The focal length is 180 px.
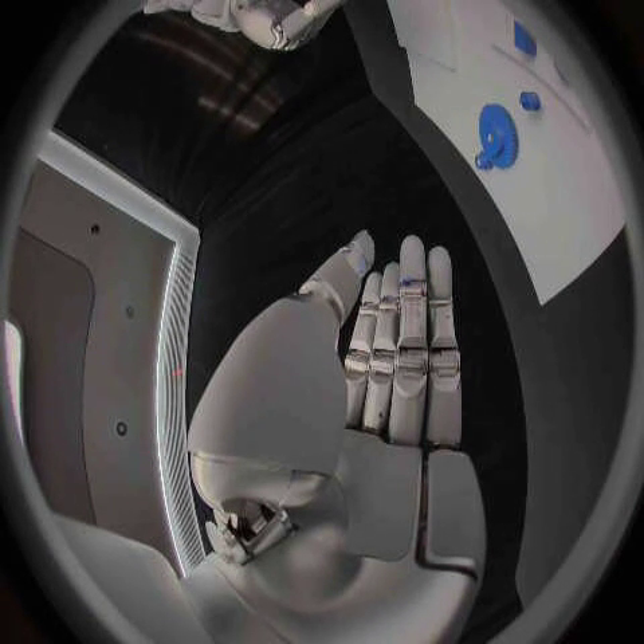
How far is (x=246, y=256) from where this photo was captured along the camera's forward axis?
1.07 meters

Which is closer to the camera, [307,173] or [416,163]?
[416,163]

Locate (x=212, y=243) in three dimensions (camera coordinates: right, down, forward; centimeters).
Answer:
(-96.8, -55.9, 134.9)

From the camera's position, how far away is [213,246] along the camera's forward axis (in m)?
1.33

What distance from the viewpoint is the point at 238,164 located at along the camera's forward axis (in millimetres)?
1149

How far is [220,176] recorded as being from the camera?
3.903ft

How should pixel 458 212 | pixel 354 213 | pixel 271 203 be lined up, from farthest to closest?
pixel 271 203, pixel 354 213, pixel 458 212

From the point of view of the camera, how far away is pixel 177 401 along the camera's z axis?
118.9cm

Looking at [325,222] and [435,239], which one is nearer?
[435,239]

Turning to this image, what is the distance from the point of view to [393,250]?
25.49 inches

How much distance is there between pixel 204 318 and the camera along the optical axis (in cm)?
123.7

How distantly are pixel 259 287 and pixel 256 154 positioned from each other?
2.992ft

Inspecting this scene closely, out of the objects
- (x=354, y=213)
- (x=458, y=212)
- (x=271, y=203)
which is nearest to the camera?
(x=458, y=212)

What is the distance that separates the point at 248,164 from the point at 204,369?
4.338ft

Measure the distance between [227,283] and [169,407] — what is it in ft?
3.24

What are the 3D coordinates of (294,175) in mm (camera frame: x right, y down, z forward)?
(-183, -733, 970)

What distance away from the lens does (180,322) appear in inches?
51.34

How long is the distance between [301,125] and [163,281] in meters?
1.49

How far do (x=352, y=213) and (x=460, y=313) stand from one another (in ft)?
1.81

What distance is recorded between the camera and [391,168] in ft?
2.24

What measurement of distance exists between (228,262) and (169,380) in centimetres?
94.6

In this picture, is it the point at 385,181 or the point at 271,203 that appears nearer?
the point at 385,181

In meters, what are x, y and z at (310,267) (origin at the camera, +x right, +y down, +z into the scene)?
(-0.063, -0.207, 0.816)
